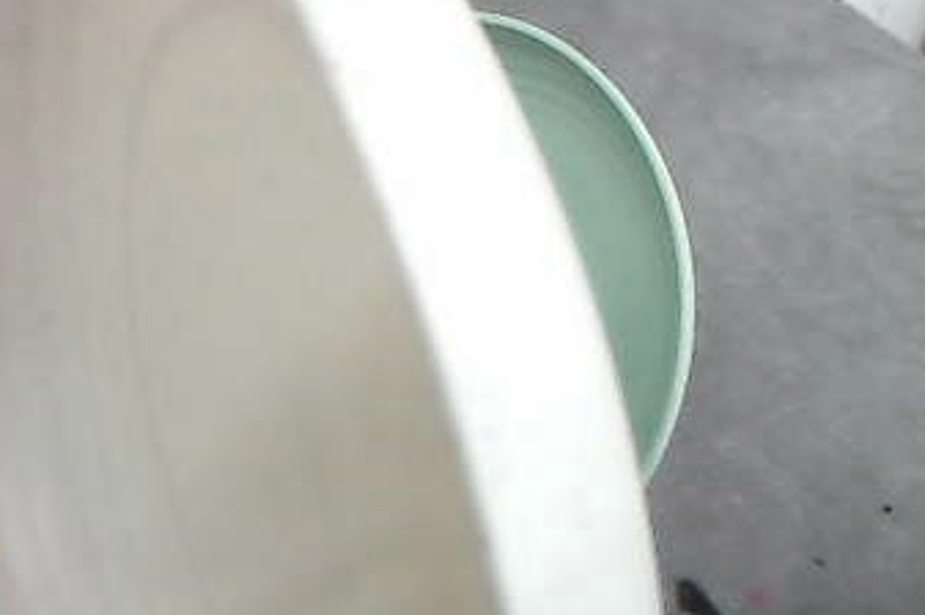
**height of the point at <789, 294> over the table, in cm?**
0.0 centimetres

